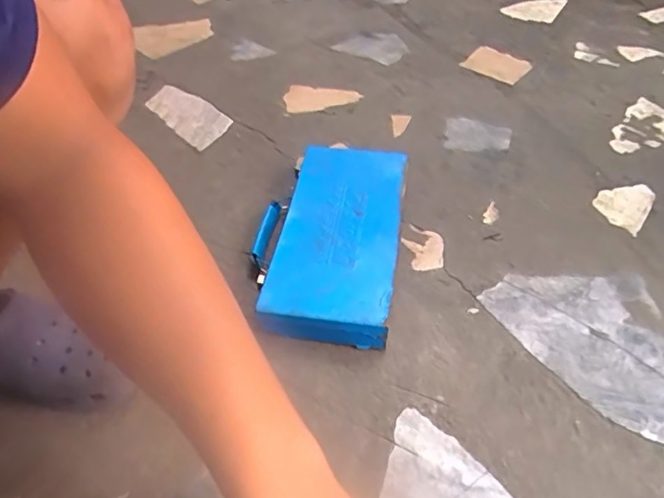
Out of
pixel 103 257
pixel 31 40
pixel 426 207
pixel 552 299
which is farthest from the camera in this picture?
pixel 426 207

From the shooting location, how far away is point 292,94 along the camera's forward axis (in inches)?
39.56

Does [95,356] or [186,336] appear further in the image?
[95,356]

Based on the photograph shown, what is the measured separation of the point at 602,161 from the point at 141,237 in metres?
0.779

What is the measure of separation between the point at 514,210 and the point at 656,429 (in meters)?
0.344

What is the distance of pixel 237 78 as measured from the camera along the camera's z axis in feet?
3.482

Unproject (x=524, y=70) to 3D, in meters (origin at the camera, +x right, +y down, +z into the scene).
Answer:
(0.380, -0.353, 1.074)

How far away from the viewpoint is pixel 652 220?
2.481 feet

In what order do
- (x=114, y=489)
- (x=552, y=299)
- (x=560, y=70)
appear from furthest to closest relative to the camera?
(x=560, y=70)
(x=552, y=299)
(x=114, y=489)

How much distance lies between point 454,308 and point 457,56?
2.113 feet

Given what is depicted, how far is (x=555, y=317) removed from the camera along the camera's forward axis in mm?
646

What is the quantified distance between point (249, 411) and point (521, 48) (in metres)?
1.064

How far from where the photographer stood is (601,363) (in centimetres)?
60.1

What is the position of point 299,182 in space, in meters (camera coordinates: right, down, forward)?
(-0.046, -0.093, 0.764)

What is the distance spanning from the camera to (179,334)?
1.012 ft

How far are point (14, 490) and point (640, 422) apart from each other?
0.627 meters

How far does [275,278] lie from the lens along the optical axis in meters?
0.641

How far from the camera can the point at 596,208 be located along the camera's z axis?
0.781 metres

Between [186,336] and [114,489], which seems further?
[114,489]

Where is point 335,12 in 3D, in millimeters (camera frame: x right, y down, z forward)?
(7, -542, 1250)

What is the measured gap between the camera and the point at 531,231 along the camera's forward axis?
29.57 inches

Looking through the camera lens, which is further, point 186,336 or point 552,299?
point 552,299

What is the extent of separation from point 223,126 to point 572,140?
1.944 feet
